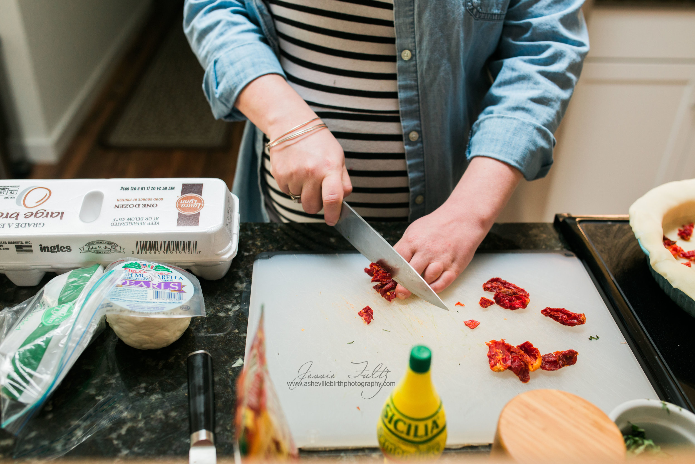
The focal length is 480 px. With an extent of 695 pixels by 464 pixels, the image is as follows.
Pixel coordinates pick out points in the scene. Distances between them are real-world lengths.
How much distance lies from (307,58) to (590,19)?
1083 mm

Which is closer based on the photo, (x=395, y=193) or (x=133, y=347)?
(x=133, y=347)

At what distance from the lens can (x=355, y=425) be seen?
573 mm

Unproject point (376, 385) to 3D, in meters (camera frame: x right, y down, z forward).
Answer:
(0.04, 0.19, 0.61)

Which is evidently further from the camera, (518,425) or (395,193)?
(395,193)

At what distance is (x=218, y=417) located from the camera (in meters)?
0.56

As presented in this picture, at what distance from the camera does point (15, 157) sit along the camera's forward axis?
2449 mm

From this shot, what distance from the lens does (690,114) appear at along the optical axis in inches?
66.0

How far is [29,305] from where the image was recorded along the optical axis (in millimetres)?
625

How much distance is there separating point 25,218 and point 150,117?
2451mm

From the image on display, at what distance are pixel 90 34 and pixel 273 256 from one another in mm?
2868

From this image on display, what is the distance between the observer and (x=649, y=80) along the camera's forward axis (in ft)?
5.32

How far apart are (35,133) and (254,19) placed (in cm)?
206

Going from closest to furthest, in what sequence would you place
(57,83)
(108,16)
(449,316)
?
(449,316) < (57,83) < (108,16)

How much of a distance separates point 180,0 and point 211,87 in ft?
13.5

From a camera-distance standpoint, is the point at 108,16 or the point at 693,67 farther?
the point at 108,16

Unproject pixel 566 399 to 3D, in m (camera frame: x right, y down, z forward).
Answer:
(0.19, 0.15, 0.43)

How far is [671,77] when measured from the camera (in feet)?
5.31

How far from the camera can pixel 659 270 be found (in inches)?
26.5

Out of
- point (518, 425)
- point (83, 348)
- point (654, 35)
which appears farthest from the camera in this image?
point (654, 35)

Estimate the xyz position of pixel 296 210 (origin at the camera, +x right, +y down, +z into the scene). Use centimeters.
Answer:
(-11, -5, 103)

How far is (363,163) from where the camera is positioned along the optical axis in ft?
3.22

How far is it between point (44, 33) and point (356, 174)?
7.35 feet
